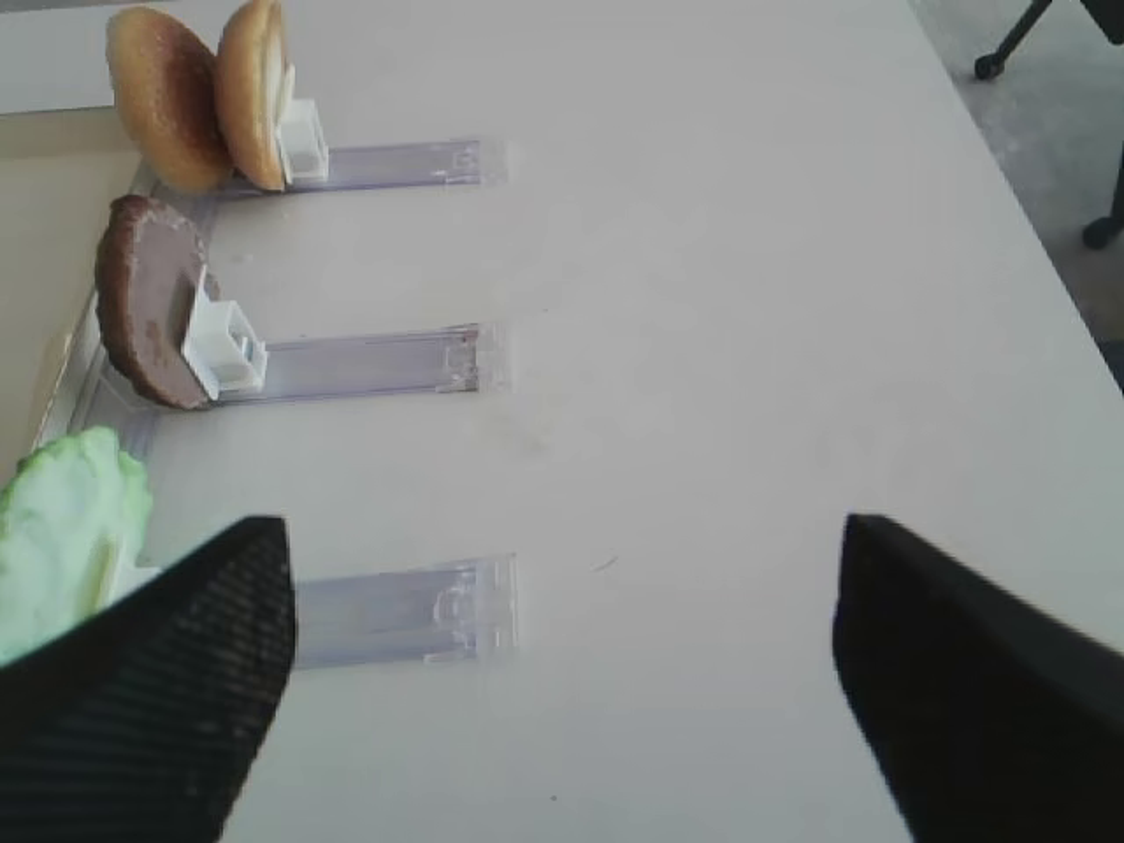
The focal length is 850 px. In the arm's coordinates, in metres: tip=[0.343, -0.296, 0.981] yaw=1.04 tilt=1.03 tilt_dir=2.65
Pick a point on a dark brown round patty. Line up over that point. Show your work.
Dark brown round patty: at (143, 304)
Where the gripper would land: (597, 842)
Gap right in the picture ≈ -0.171 m
Gap up in the picture ≈ 0.177 m
Picture right, in the arm's axes = (cos(yaw), sin(yaw)) = (cos(1.04), sin(1.04)) = (0.506, 0.862)
Picture up, in the arm's axes = (-sin(yaw), cos(yaw)) = (-0.862, 0.506)
Move = gap right · picture right + gap up · picture up = -0.171 · (0.506, 0.862) + 0.177 · (-0.862, 0.506) = (-0.239, -0.058) m
Target = tip + move = (0.343, -0.296) + (-0.239, -0.058) = (0.104, -0.354) m
Length of the move = √((-0.239)² + (-0.058)²) = 0.246 m
Lined up before moving (within 0.02 m)? 0.246 ≥ 0.02, so no
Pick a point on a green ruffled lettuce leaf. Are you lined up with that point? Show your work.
Green ruffled lettuce leaf: at (65, 529)
Where the gripper would land: (597, 842)
Gap right in the picture ≈ -0.163 m
Gap up in the picture ≈ 0.076 m
Picture right, in the arm's axes = (cos(yaw), sin(yaw)) = (cos(1.04), sin(1.04)) = (0.506, 0.862)
Picture up, in the arm's axes = (-sin(yaw), cos(yaw)) = (-0.862, 0.506)
Move = gap right · picture right + gap up · picture up = -0.163 · (0.506, 0.862) + 0.076 · (-0.862, 0.506) = (-0.148, -0.102) m
Target = tip + move = (0.343, -0.296) + (-0.148, -0.102) = (0.195, -0.398) m
Length of the move = √((-0.148)² + (-0.102)²) = 0.180 m
Lined up (within 0.02 m)? 0.180 ≥ 0.02, so no
